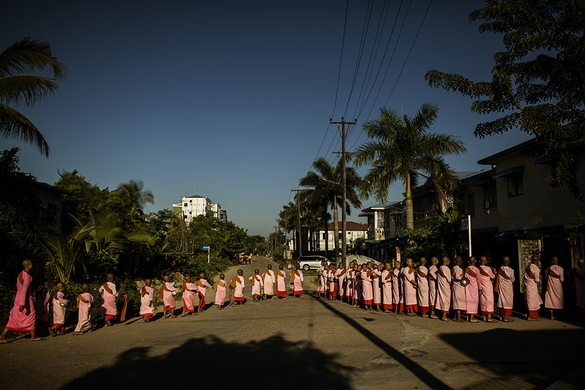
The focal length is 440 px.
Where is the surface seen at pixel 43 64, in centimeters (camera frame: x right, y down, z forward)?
(-707, -370, 1241)

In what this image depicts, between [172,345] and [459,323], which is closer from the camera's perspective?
[172,345]

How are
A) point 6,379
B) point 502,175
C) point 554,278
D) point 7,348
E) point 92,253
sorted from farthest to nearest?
point 502,175 > point 92,253 > point 554,278 > point 7,348 > point 6,379

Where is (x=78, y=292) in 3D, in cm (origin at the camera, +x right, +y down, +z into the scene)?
(-657, 298, 1339)

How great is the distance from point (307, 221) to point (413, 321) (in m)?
49.3

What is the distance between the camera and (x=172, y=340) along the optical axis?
375 inches

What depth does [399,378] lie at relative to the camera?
6.28 m

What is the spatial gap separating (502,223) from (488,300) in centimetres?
1100

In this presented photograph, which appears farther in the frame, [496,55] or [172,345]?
[496,55]

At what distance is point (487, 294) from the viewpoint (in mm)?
11047

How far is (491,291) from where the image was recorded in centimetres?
1104

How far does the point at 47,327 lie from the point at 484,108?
41.5 ft

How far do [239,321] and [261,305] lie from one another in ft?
13.7

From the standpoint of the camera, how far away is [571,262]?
11875mm

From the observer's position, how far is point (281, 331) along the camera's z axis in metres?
10.3

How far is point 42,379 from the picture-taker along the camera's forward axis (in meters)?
6.42

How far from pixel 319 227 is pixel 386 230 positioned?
25.0 metres

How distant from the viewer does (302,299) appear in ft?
59.7

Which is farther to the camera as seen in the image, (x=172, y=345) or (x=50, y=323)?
(x=50, y=323)

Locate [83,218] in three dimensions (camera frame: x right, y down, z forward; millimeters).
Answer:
(-11877, 1333, 24891)

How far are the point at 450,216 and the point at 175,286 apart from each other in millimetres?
13651

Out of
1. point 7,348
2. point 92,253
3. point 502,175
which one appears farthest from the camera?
point 502,175

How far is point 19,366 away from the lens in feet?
23.9
